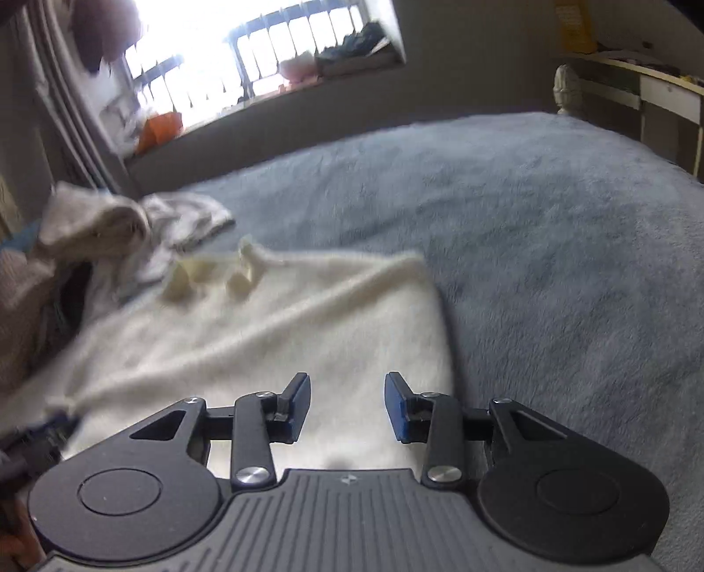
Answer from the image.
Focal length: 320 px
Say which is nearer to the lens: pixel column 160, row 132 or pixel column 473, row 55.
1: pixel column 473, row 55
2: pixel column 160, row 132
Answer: 1
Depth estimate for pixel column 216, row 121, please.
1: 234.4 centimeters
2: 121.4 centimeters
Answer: 2
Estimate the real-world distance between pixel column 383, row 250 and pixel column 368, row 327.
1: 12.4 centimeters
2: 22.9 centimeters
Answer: 1
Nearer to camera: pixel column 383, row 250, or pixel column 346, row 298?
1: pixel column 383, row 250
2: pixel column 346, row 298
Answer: 2
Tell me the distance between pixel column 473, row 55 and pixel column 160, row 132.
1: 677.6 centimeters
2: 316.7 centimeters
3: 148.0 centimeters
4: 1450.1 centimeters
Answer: 3
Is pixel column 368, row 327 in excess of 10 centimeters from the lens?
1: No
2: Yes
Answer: 2
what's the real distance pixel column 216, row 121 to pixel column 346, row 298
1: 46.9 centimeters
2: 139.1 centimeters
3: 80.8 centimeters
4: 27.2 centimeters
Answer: 2
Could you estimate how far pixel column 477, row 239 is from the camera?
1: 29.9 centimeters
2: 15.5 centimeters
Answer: 1
